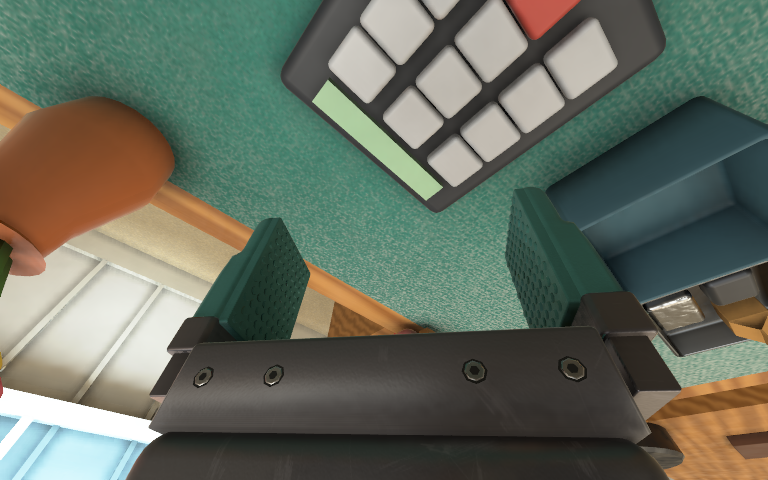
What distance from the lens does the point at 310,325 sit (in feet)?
7.035

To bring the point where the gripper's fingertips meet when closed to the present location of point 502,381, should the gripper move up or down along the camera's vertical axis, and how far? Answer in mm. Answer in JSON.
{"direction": "down", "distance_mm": 28}

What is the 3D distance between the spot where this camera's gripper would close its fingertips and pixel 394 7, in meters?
0.177

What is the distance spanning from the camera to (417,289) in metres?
0.480

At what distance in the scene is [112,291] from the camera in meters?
1.513

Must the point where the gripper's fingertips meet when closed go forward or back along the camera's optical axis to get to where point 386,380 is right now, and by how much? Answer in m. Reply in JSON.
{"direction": "back", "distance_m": 0.072}

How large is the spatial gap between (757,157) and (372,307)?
47.9 centimetres

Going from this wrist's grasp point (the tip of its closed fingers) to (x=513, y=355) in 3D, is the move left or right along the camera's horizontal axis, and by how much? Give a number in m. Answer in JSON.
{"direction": "right", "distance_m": 0.020}

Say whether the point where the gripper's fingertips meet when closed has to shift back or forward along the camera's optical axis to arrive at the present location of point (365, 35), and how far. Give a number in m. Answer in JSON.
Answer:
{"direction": "forward", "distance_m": 0.088}

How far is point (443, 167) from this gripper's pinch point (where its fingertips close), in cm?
18.0

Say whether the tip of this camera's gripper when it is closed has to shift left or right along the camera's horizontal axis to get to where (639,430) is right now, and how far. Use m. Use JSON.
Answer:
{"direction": "right", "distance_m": 0.035}

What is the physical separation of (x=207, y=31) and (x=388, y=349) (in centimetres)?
31.2

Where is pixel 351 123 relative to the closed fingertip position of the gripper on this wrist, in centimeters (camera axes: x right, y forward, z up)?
(-3.5, 13.7, 10.6)

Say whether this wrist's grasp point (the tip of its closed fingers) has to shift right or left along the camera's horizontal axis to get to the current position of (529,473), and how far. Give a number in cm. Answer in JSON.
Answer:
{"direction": "right", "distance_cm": 1.7}

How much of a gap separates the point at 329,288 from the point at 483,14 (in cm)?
41.2

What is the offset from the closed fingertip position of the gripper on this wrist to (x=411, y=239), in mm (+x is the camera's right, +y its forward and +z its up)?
(32, 272, 0)

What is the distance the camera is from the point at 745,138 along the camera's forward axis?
8.60 inches

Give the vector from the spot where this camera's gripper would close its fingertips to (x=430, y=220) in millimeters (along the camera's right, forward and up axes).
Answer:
(55, 247, 24)

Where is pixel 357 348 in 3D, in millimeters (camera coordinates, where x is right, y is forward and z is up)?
(-6, 66, -25)

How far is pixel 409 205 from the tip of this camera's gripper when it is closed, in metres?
0.238
